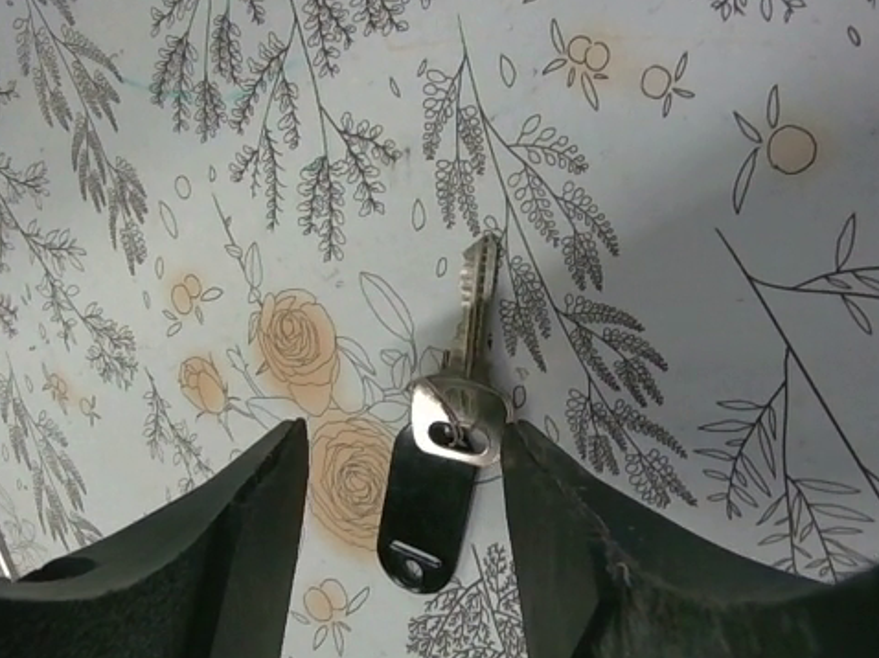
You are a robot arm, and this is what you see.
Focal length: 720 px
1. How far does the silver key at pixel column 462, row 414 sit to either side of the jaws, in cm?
1.3 cm to the right
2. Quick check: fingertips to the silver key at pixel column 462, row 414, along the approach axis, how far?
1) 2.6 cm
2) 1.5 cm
2
